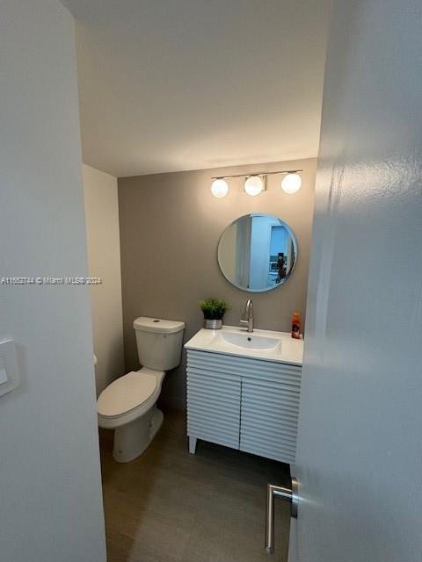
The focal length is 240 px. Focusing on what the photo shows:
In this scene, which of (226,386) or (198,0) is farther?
(226,386)

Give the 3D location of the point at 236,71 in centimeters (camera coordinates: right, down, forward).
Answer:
(10, -80, 90)

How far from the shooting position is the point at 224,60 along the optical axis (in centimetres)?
86

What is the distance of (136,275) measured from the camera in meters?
2.18

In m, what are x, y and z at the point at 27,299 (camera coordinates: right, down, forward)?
(-0.50, 0.05, 0.64)

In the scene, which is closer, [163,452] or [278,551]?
[278,551]

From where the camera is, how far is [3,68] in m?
0.55

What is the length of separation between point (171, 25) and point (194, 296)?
1596mm

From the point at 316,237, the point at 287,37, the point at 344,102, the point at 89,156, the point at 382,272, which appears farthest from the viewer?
the point at 89,156

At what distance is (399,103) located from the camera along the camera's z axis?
207 millimetres

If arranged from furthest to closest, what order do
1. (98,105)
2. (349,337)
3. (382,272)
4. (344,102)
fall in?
(98,105), (344,102), (349,337), (382,272)

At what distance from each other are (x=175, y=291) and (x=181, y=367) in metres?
0.69

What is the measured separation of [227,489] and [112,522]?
2.15 ft

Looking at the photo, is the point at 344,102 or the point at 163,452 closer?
the point at 344,102

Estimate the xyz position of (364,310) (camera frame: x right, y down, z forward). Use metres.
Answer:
(0.18, 0.03, 0.28)

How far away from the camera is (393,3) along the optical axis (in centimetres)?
22

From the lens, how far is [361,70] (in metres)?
0.31

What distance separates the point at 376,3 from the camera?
0.27 metres

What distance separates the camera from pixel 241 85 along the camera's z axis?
977mm

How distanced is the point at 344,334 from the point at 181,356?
1.91 m

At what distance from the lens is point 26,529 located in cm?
67

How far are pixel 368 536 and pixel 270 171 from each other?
73.9 inches

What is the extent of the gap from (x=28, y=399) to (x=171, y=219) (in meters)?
1.61
